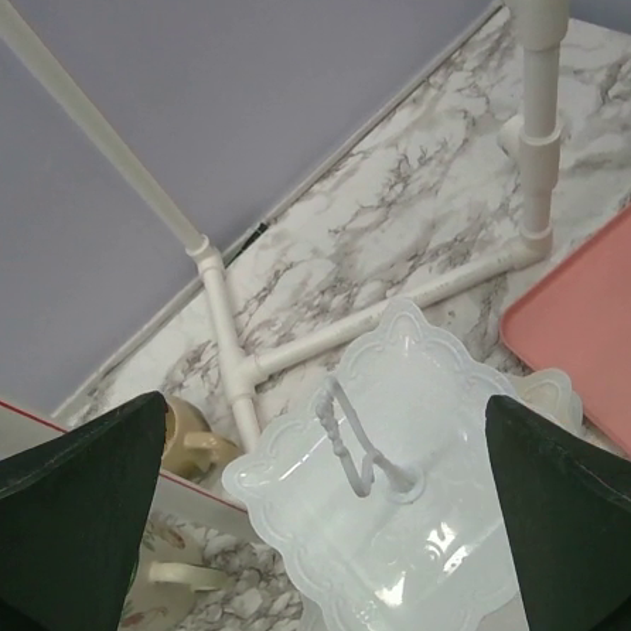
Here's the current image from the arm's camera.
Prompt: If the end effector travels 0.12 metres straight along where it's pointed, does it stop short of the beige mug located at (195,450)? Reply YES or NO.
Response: YES.

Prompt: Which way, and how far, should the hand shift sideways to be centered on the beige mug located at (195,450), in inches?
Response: My estimate is 5.7 inches to the left.

